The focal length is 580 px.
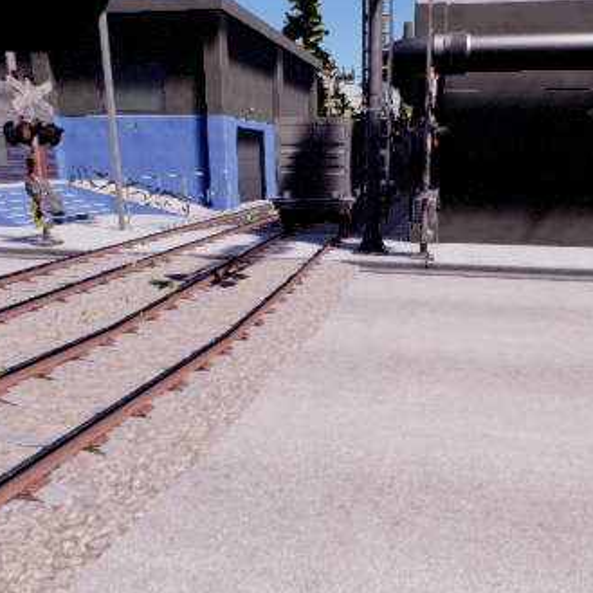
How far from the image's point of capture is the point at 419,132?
15.2 m

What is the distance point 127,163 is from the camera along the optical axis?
1338 inches

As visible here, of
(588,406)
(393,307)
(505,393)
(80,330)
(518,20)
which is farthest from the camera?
(518,20)

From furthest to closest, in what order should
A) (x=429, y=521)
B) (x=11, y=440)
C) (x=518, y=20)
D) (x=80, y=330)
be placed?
1. (x=518, y=20)
2. (x=80, y=330)
3. (x=11, y=440)
4. (x=429, y=521)

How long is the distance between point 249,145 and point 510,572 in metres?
35.5

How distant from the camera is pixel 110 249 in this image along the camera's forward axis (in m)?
18.4

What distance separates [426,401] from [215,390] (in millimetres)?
2861

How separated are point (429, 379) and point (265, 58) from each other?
115 ft

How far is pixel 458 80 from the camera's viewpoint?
59.8 feet

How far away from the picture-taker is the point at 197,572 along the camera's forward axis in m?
4.60

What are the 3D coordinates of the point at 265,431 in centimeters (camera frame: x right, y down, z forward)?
(-35, 162, 690)

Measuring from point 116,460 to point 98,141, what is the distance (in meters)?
31.3

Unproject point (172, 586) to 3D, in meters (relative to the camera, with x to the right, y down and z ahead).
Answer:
(-0.93, 2.22, 4.47)

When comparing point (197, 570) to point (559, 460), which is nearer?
point (197, 570)

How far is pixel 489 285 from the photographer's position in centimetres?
1425

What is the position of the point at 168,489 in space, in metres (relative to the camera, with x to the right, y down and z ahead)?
(-1.23, 1.89, 5.74)

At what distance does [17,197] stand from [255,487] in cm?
2544

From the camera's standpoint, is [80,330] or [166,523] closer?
[166,523]

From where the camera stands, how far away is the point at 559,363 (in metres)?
8.80

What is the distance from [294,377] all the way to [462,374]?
99.4 inches

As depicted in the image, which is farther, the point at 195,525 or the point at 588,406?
the point at 588,406

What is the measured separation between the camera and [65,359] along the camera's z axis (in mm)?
9262

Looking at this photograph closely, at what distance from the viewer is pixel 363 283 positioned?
14692mm
